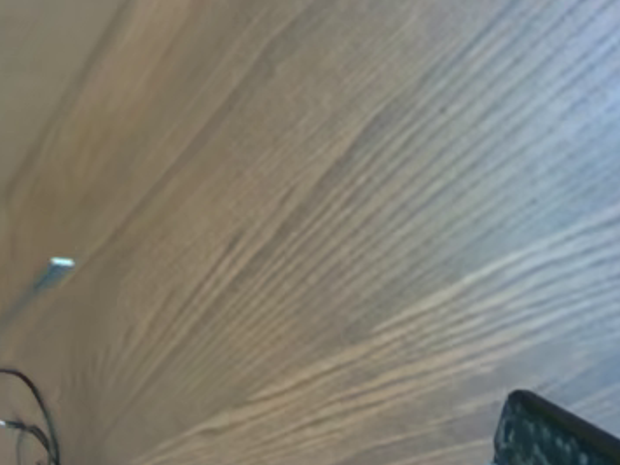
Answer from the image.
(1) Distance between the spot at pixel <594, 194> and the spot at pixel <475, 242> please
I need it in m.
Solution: 0.069 metres
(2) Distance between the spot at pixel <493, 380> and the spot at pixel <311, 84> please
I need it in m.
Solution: 0.230 metres
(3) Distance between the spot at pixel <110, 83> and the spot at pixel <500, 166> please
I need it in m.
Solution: 0.383 metres
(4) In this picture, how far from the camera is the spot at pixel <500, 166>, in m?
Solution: 0.351 metres
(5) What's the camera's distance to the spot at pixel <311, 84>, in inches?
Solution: 16.3 inches
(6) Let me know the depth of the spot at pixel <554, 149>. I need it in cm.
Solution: 33.3 centimetres
